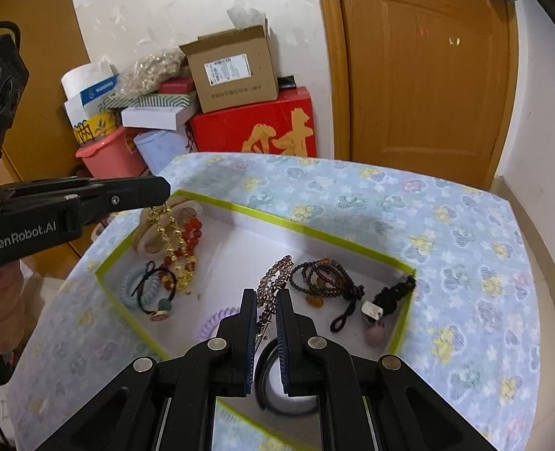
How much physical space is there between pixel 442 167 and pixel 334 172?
3.050ft

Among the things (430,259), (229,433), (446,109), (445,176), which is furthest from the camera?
(445,176)

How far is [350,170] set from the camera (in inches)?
12.29

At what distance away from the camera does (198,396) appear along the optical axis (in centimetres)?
5.1

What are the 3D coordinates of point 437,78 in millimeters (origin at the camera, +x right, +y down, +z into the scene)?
(604, -555, 622)

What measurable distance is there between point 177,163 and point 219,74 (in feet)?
1.272

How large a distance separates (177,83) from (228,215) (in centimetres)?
58.3

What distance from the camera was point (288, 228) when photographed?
0.725 ft

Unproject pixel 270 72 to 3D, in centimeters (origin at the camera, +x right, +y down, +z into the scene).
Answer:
(-1.4, -45.3, 60.5)

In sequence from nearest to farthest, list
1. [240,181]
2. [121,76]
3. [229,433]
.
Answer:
[229,433] → [240,181] → [121,76]

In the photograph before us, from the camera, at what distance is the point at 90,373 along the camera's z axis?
15.1cm

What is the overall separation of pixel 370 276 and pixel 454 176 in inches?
44.05

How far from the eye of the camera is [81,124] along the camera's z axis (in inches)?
22.47

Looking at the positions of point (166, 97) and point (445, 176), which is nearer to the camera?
point (166, 97)

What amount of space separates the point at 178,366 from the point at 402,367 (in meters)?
0.075

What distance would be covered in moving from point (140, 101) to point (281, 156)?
0.554 m

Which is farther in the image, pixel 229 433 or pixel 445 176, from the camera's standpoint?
pixel 445 176

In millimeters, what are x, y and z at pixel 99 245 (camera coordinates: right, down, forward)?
(-265, 27, 286)

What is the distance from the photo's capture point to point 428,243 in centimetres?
21.3

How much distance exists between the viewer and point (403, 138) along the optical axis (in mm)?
833

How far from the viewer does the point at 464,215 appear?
0.229 meters

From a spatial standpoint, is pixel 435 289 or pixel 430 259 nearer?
pixel 435 289

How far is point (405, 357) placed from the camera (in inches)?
5.68
